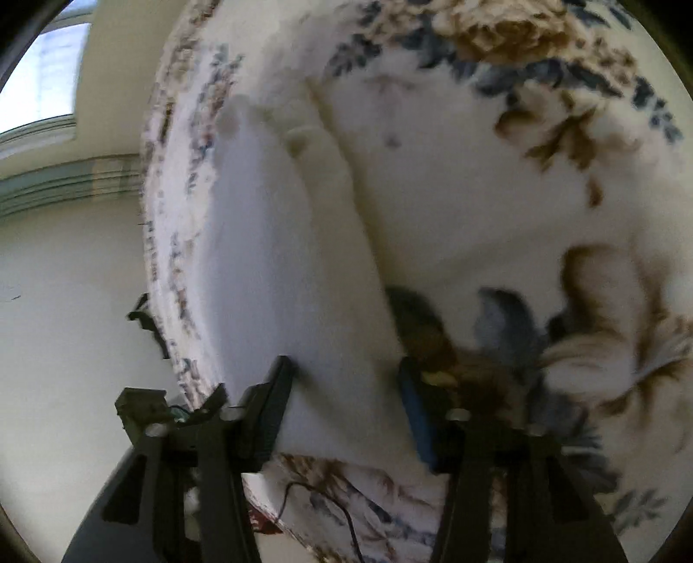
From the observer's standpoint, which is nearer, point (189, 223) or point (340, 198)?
point (340, 198)

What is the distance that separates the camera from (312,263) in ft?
0.424

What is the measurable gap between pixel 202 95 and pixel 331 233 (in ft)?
1.592

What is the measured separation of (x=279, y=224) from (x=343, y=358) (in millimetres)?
76

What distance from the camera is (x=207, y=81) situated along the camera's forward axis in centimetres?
33.4

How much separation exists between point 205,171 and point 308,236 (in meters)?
0.351

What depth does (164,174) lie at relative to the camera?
0.571 m

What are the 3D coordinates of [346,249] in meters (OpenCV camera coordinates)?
(0.002, -0.021, 0.135)

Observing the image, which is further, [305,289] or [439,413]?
[305,289]

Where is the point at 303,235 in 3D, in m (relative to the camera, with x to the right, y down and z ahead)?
(-0.020, -0.028, 0.132)

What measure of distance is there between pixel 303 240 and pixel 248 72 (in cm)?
30.5

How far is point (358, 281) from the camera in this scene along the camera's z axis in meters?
0.132

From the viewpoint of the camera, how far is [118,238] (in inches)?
57.42

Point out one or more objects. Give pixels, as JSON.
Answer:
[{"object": "window", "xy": [39, 73]}]

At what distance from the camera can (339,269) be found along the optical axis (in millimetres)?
131

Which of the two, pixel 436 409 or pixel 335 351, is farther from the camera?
pixel 335 351

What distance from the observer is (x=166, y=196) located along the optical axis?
1.838 feet

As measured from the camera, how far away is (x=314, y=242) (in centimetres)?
13.0
